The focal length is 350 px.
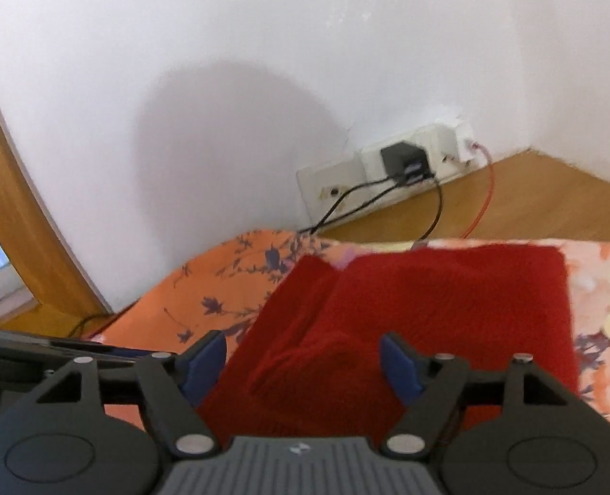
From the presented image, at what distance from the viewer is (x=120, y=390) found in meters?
0.078

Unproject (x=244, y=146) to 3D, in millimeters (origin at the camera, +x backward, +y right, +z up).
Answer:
(-430, -76, 127)

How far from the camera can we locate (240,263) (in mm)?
435

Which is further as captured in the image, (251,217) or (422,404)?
(251,217)

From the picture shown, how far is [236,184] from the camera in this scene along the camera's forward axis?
450mm

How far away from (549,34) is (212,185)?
0.548m

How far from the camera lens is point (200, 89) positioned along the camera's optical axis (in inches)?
15.02

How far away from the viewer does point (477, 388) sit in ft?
0.265

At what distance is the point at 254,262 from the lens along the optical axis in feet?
1.408

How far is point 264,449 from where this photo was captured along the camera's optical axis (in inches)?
2.12

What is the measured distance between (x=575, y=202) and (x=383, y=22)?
35.7cm

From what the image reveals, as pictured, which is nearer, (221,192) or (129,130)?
(129,130)

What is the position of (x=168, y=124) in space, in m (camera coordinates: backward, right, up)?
(-0.390, -0.165, 0.150)

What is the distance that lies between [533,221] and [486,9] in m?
0.338

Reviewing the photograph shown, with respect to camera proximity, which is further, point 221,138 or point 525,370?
point 221,138

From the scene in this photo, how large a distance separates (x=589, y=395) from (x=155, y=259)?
1.679ft

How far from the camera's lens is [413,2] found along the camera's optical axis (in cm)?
38.6

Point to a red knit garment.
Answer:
(446, 309)
